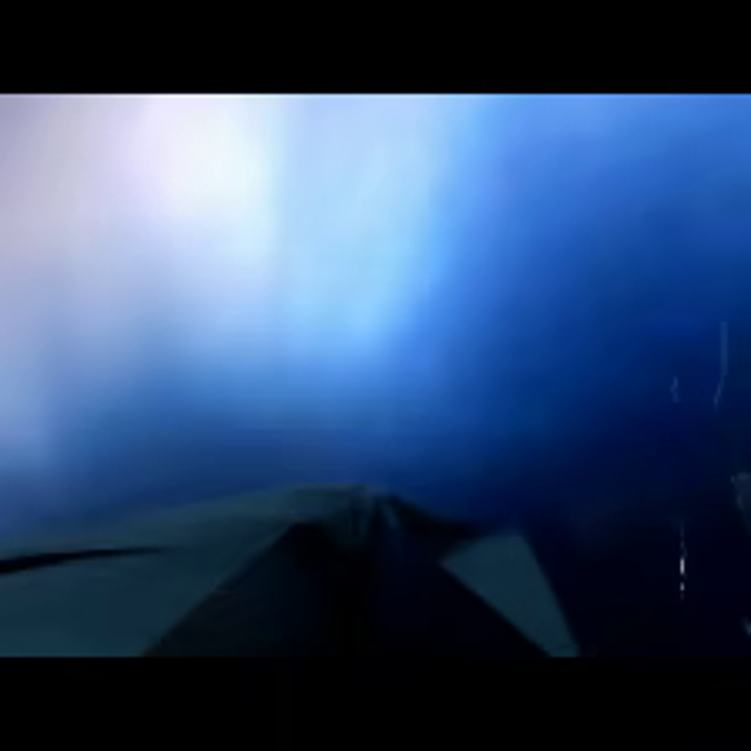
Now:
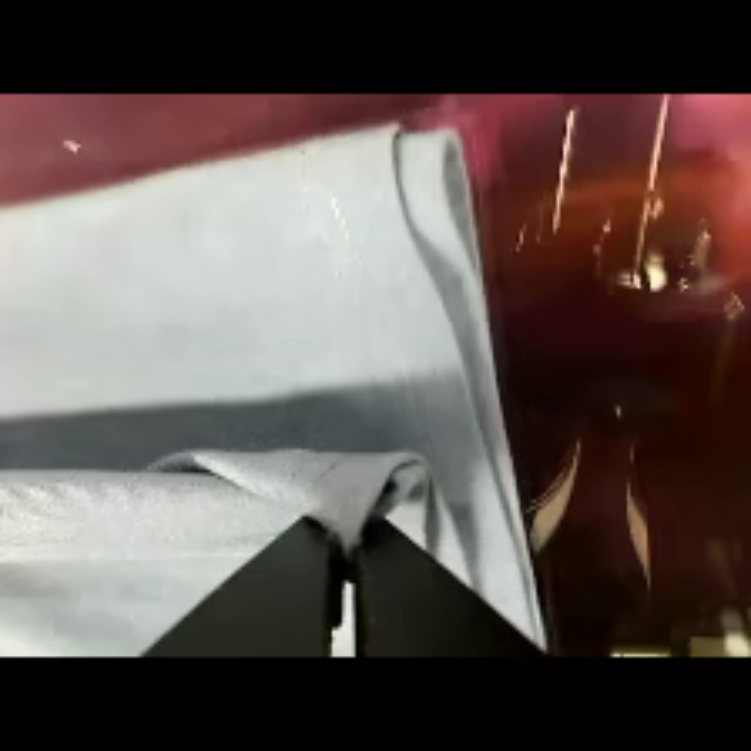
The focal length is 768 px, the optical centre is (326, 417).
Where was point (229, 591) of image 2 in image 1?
on the gripper
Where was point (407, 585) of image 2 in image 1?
on the gripper
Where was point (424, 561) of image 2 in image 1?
on the gripper
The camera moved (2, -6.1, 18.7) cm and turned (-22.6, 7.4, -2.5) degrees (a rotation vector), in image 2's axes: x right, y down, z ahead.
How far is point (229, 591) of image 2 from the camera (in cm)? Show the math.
Match in image 1: it moves with the camera, so can't triangulate
Depth ~ 11.7 cm
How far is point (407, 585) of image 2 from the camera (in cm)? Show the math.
Match in image 1: it moves with the camera, so can't triangulate
Depth ~ 12.1 cm
